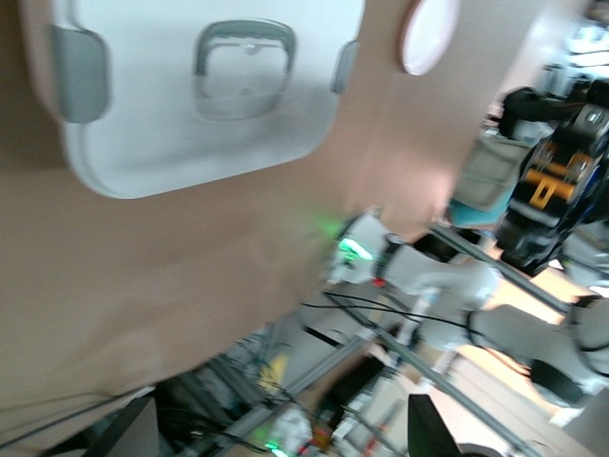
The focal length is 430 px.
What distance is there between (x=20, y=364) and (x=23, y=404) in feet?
0.297

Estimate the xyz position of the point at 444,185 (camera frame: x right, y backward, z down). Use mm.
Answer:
(533, -1606, -164)

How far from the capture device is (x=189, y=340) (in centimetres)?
87.6

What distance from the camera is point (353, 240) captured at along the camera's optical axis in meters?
1.121

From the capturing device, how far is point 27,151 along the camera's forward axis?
45.8cm

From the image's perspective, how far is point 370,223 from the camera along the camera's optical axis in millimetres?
1147

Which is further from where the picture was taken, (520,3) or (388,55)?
(520,3)

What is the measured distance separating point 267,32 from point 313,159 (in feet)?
1.515

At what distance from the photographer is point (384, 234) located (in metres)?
1.130

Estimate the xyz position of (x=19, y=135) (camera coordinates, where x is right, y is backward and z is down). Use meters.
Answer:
(-0.295, -0.444, -0.096)

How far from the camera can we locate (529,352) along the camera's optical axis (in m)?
0.739

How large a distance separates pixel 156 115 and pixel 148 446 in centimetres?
29.5

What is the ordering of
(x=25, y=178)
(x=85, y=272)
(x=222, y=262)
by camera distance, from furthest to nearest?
(x=222, y=262) → (x=85, y=272) → (x=25, y=178)

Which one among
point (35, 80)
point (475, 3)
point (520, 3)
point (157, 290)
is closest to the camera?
point (35, 80)

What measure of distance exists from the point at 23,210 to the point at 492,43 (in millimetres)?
1243

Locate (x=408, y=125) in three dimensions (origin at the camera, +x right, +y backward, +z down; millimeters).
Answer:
(271, -1107, -266)

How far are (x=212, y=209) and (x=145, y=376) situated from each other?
37.4cm

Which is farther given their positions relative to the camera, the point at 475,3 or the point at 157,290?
the point at 475,3

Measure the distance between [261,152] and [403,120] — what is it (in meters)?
0.666

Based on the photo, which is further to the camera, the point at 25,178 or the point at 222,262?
the point at 222,262

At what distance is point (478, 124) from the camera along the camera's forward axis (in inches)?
60.03

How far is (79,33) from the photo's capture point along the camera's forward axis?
11.56 inches

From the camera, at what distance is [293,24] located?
0.426m
